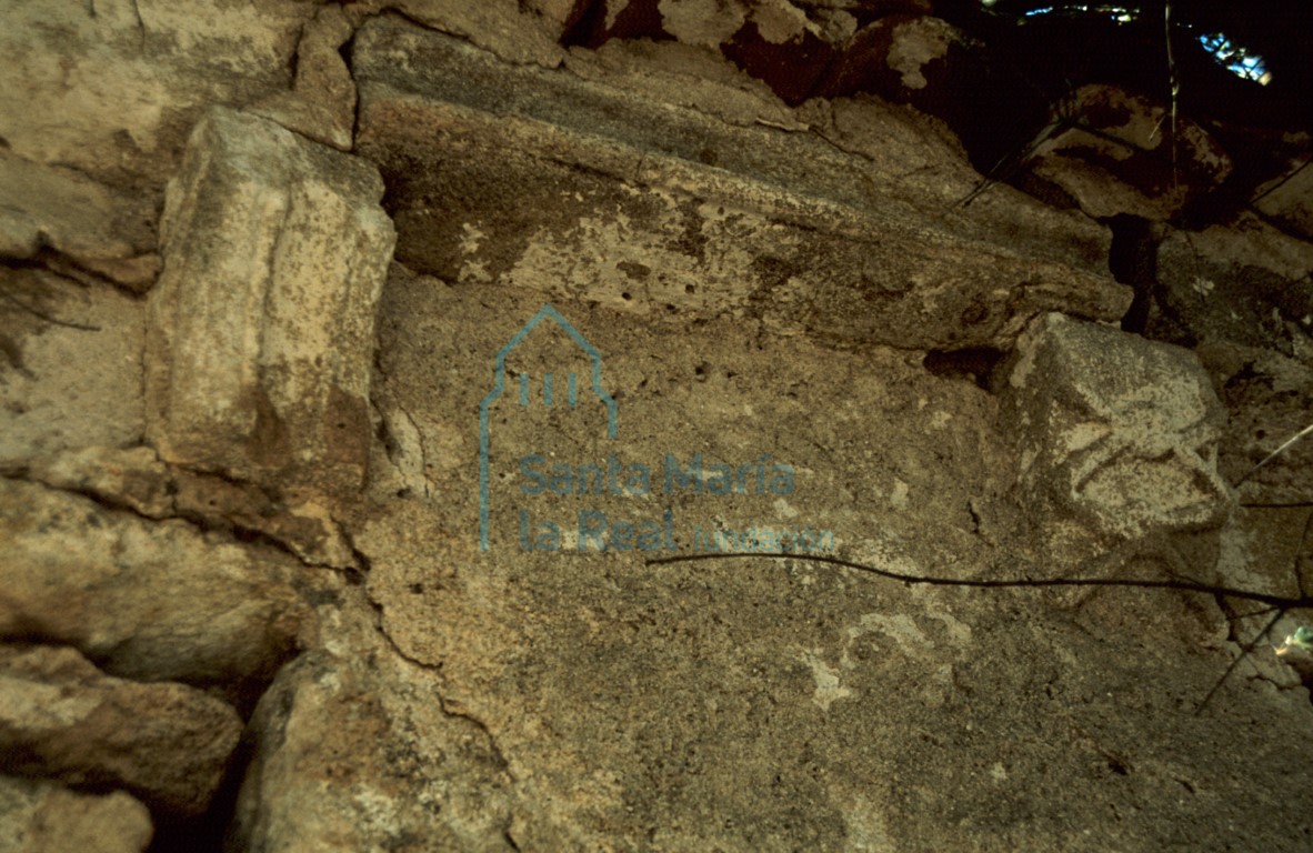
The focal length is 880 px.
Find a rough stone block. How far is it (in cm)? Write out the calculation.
Position in the image: (697, 208)
Endpoints: (360, 129), (1122, 308)
Span in pixels = √((1122 - 360)² + (308 - 129)²) = 783 px
True span ≈ 101.0 cm
Depth = focal length · true span / span in pixels = 880 · 101.0 / 783 = 113.5 cm
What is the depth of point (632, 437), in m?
1.127
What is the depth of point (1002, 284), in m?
1.234
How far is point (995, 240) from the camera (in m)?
1.238
